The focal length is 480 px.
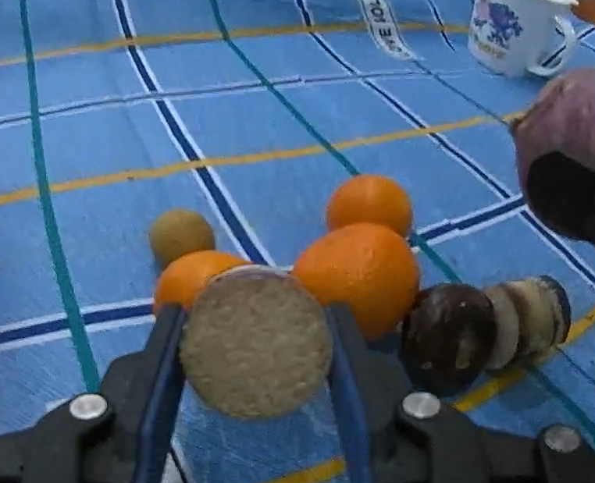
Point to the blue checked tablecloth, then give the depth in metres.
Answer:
[113, 100], 0.270 metres

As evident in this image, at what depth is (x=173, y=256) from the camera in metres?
0.177

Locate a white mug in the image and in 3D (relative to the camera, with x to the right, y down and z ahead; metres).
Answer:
[515, 30], at (0.209, -0.191, 0.381)

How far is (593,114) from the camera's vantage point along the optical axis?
10.1cm

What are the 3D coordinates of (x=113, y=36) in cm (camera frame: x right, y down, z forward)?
(-13.7, -15.3, 31.6)

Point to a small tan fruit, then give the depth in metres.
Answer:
(179, 236), 0.177 metres

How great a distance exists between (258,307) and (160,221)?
9.2 cm

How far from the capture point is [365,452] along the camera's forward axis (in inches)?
2.97

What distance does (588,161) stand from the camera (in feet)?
0.329

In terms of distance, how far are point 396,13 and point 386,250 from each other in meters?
0.345

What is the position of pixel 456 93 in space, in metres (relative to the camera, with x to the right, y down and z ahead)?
(0.128, -0.115, 0.351)

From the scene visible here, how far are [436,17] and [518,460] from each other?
46.6 cm

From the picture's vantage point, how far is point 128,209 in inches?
8.06

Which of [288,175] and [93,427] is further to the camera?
[288,175]

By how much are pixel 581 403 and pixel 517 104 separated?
0.277m

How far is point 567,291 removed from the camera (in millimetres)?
209

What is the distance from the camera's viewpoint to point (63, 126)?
0.243m

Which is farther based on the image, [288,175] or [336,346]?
[288,175]

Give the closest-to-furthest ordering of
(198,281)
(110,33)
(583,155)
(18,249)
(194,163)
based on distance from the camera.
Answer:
(583,155), (198,281), (18,249), (194,163), (110,33)

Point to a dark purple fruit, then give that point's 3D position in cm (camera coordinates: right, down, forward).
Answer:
(449, 338), at (5.1, 3.3, 15.4)

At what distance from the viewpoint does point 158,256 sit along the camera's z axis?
179 millimetres
